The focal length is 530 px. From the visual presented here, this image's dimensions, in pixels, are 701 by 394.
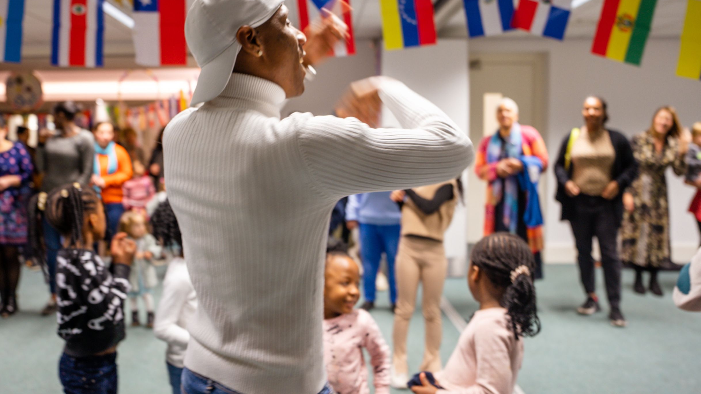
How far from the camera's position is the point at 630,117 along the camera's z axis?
6893mm

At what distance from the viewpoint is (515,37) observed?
258 inches

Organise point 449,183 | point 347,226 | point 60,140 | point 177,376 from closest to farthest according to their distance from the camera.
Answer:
point 177,376, point 449,183, point 60,140, point 347,226

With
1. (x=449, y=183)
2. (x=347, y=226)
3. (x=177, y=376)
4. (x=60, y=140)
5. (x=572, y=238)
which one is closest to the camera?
(x=177, y=376)

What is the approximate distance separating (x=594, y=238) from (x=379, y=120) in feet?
19.3

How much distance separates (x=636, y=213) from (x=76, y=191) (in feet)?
15.9

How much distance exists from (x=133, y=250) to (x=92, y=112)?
6624 millimetres

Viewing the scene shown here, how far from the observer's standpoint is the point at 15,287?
394 cm

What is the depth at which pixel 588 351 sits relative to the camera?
11.5 ft

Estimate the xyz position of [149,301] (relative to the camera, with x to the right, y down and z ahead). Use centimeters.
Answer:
(-145, 75, 372)

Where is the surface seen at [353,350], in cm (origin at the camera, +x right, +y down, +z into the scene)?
(0, 46, 164)

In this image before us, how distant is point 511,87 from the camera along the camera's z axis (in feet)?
22.4

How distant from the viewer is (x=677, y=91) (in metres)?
6.90

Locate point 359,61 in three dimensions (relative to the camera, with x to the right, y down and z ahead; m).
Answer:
(0.11, -1.92, 7.46)

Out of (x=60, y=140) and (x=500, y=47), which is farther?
(x=500, y=47)

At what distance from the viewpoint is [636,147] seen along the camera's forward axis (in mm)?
4899

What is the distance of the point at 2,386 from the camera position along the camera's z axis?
2747mm

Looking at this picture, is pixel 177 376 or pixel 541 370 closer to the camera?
pixel 177 376

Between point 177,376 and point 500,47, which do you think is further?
point 500,47

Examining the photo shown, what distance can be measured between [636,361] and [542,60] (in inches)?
171

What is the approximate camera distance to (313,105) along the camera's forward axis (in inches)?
293

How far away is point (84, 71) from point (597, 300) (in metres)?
7.27

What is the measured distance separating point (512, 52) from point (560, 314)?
362 centimetres
